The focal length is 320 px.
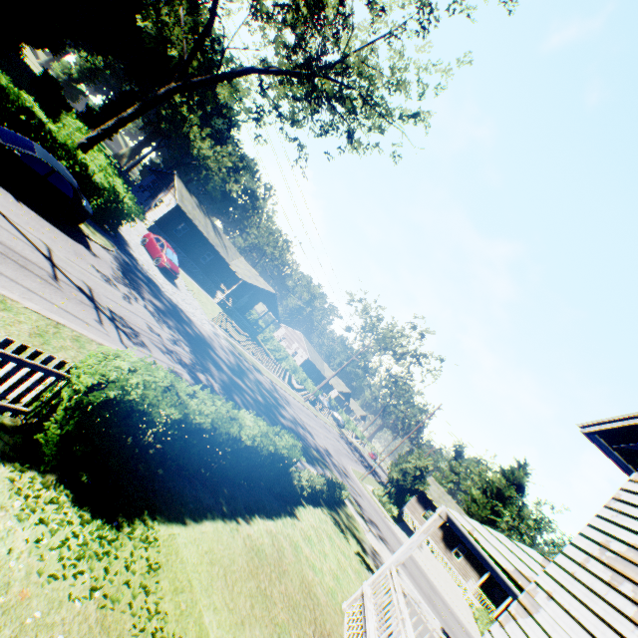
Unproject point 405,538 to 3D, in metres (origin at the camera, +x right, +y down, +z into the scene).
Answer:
(8.29, 21.12, 30.66)

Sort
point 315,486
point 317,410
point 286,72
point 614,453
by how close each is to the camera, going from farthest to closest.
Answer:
point 317,410 → point 286,72 → point 315,486 → point 614,453

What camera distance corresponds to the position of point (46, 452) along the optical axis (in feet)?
15.8

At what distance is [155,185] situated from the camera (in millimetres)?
39000

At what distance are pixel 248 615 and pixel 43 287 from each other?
9.41 meters

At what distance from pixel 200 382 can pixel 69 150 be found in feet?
43.1

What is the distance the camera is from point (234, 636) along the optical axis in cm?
568

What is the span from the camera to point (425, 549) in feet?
124

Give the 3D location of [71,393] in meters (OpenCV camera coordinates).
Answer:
(-3.80, 1.14, 4.89)

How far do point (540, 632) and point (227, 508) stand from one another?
6831 millimetres

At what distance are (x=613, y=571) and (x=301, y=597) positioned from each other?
6987mm

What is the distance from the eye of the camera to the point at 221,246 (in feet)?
139

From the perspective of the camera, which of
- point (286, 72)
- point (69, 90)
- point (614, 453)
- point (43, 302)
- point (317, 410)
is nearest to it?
point (614, 453)

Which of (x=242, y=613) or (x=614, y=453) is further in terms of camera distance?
(x=614, y=453)

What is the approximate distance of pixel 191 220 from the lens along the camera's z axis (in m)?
35.9

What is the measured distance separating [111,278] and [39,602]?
12633mm

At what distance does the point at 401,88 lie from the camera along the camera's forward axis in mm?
20219

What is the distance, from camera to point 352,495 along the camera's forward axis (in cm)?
2403

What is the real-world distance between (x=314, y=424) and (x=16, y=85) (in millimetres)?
45405

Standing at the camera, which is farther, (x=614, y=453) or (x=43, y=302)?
(x=43, y=302)

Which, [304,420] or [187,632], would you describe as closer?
[187,632]

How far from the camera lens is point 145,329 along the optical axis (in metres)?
12.8

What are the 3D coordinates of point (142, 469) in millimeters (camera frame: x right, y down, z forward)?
(-3660, 3103, 6598)
